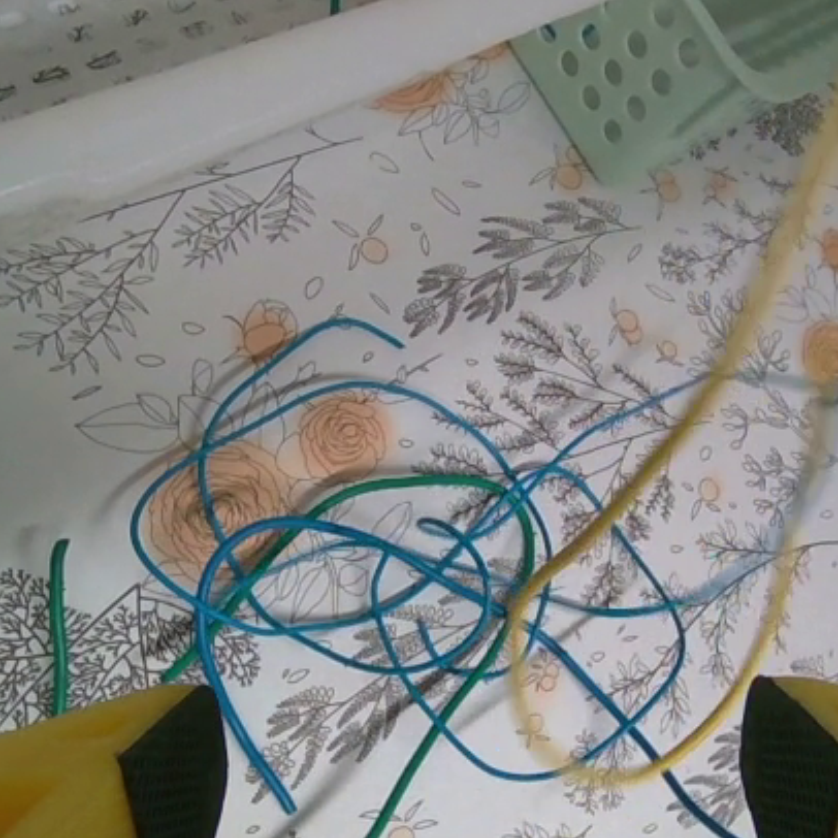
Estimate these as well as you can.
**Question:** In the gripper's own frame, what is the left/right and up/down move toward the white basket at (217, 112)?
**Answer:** 4.6 centimeters to the left and 6.0 centimeters up

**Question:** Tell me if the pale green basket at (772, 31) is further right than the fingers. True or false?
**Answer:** True

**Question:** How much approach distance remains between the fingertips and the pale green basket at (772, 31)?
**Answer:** Roughly 35.4 centimeters

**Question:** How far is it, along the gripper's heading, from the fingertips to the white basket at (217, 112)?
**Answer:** Roughly 7.9 centimeters

